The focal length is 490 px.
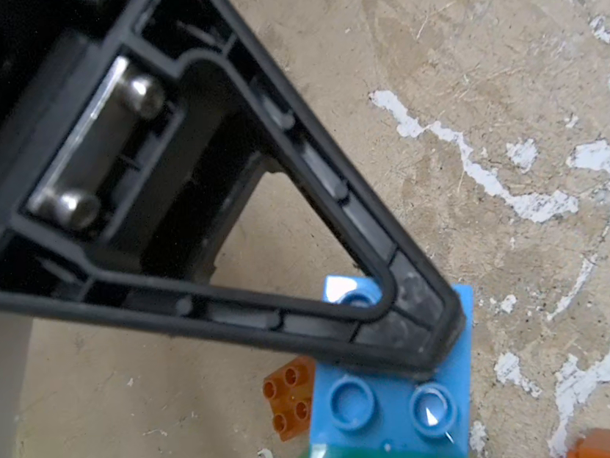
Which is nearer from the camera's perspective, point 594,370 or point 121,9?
point 121,9

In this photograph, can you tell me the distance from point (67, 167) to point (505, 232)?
0.185 meters

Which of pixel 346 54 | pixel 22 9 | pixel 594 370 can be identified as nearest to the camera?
pixel 22 9

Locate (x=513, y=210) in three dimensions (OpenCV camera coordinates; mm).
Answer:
(97, -8, 217)

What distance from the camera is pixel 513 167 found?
0.219m

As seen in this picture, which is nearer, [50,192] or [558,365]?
[50,192]

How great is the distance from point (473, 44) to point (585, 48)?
5.4cm

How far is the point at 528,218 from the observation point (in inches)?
8.32

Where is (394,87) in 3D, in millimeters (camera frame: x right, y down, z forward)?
(50, -72, 268)

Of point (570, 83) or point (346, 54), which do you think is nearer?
point (570, 83)

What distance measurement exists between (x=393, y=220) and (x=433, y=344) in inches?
0.89

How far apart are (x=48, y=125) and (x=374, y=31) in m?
0.229

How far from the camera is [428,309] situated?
8.9 cm

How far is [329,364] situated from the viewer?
0.097 metres

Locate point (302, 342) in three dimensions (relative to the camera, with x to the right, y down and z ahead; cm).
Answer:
(0.0, 1.9, 8.8)

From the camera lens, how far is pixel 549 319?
0.200 metres

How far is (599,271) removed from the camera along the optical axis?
0.620ft

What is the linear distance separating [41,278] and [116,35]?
39mm

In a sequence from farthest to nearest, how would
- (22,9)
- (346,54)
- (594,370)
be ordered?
1. (346,54)
2. (594,370)
3. (22,9)

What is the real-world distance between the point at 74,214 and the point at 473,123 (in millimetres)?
195

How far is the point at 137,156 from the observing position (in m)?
0.096

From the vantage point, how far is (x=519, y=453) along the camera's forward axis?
0.203 m

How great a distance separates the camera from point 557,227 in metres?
0.203
